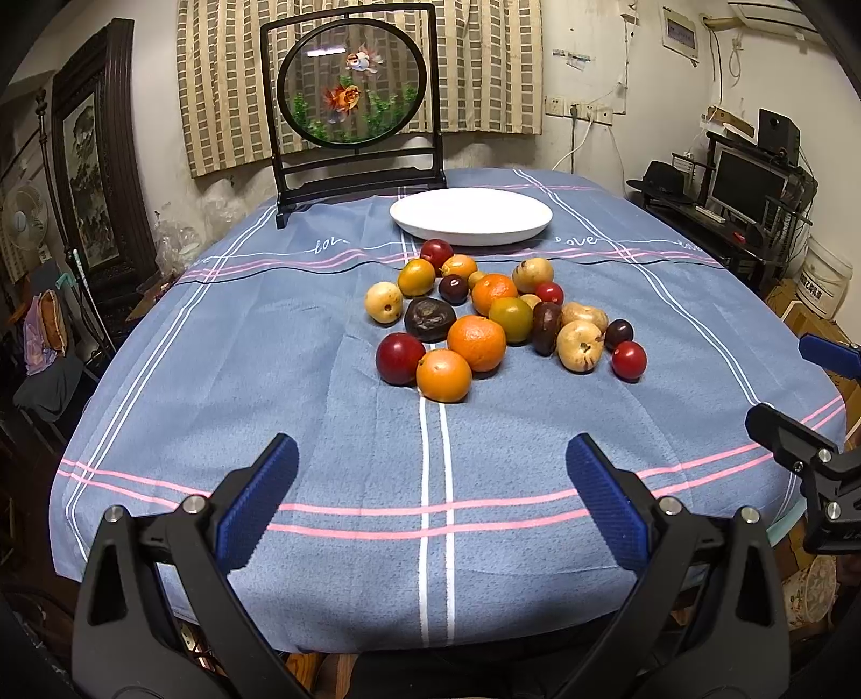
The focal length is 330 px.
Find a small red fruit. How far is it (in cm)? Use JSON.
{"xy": [399, 352], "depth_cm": 23.9}
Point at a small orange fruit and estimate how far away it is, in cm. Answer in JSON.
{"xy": [491, 287], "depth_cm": 30.5}
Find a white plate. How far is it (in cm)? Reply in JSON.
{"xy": [458, 214], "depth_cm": 53.9}
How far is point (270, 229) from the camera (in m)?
0.552
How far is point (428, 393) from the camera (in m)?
0.226
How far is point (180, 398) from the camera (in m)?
0.240
